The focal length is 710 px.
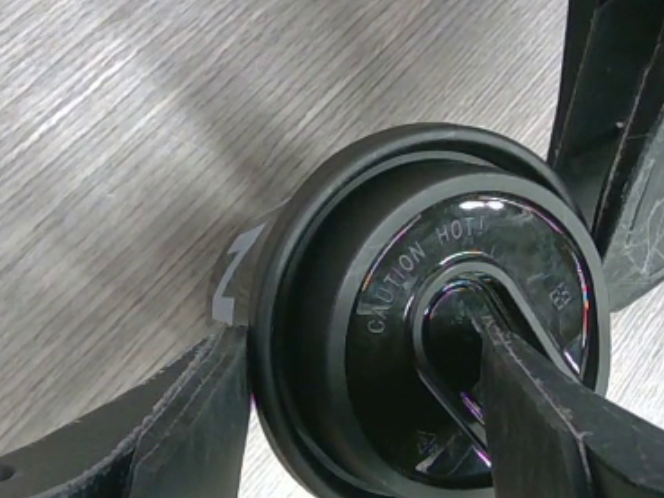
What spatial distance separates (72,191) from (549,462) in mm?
169

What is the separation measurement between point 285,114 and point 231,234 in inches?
1.78

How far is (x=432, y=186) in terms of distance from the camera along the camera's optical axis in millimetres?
136

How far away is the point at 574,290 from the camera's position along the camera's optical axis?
0.501 ft

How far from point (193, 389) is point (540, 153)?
21.9 cm

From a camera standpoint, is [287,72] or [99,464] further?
[287,72]

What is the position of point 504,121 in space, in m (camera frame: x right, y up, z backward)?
(0.070, 0.051, -0.281)

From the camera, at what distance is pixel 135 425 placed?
9.4 centimetres

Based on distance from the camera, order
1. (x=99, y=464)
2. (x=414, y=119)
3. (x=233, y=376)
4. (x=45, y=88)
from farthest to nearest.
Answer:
(x=414, y=119), (x=45, y=88), (x=233, y=376), (x=99, y=464)

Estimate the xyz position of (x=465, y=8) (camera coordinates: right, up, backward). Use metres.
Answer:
(0.052, 0.094, -0.274)

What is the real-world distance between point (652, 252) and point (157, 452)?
122mm

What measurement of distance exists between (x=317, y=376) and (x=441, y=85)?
0.548 feet

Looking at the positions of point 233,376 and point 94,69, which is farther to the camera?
point 94,69

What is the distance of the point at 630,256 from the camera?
0.158 m

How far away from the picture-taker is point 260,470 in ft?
0.779

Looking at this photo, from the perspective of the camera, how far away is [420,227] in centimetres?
13.6

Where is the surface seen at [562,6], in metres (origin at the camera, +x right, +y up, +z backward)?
(0.098, 0.103, -0.294)

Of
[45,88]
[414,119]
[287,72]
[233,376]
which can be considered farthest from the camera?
[414,119]

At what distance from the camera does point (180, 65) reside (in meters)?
0.228

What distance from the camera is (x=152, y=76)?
0.225 metres

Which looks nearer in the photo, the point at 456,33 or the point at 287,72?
the point at 287,72

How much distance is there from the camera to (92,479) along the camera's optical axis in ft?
0.234

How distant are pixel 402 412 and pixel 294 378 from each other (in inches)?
0.88
